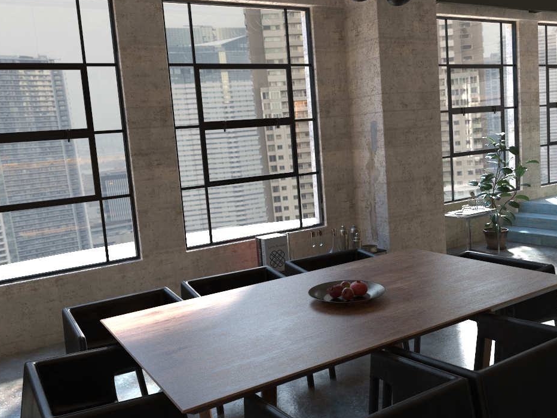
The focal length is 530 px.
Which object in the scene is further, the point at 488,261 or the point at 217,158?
the point at 217,158

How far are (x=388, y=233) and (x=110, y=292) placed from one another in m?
3.09

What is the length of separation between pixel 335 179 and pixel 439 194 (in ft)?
4.22

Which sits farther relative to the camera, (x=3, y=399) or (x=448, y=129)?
(x=448, y=129)

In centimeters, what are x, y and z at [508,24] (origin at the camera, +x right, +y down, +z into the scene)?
(340, -273, 788)

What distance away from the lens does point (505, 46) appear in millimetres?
7886

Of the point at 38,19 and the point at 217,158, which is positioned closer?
the point at 38,19

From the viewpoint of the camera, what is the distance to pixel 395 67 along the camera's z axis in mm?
5957

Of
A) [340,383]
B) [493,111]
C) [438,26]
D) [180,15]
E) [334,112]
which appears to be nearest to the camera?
[340,383]

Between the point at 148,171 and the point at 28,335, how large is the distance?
1.83m

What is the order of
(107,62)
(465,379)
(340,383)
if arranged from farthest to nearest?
(107,62) → (340,383) → (465,379)

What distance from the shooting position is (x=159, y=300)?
11.9 feet

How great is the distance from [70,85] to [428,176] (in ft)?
13.3

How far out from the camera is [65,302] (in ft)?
15.9

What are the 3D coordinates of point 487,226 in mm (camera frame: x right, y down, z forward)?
(2913, 241, 7430)

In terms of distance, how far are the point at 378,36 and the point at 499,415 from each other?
15.1 ft

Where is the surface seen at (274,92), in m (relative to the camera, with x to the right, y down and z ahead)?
(-0.05, -1.30, 5.91)

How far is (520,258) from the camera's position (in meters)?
6.58

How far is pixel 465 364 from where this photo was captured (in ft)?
12.4

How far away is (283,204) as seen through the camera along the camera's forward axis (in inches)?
239

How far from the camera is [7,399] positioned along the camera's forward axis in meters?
3.77

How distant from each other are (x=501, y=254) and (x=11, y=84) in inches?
233

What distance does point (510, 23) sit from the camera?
788 centimetres
